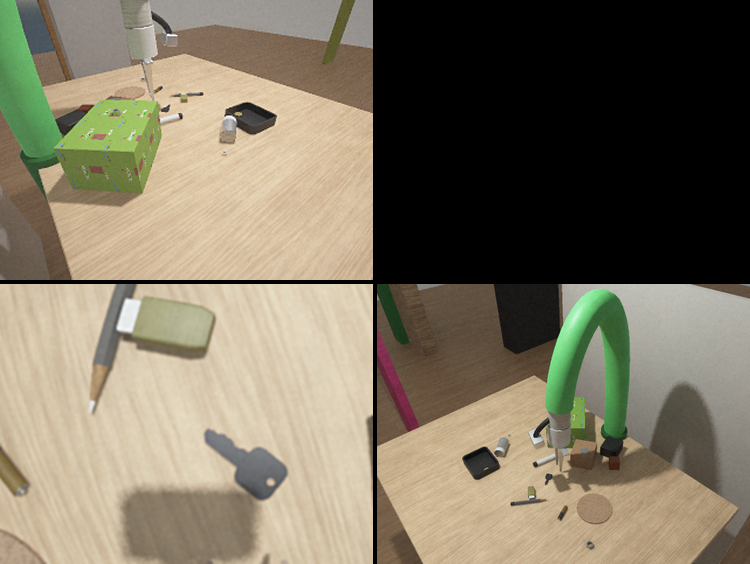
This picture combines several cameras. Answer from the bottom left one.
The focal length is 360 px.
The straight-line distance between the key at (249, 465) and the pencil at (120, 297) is 10 centimetres.
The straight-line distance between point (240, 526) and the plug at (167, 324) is 10 centimetres.
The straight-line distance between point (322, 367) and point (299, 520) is 7 centimetres.
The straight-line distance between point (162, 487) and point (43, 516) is 7 centimetres.
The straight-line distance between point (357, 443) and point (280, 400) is 4 centimetres.
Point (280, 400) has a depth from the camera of 16 centimetres.
